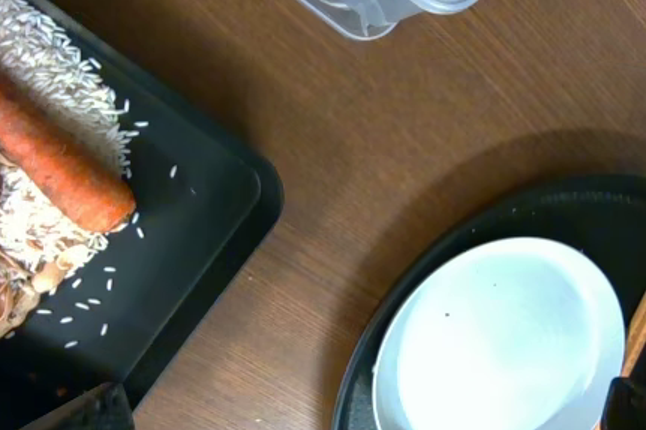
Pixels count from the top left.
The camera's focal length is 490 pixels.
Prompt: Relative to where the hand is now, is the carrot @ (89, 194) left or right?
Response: left

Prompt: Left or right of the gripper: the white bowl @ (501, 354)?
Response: right

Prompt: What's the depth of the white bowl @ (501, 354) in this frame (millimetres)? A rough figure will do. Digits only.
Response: 343

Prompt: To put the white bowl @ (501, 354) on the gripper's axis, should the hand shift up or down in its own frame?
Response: down

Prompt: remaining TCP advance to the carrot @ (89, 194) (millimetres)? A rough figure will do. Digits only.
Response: 142

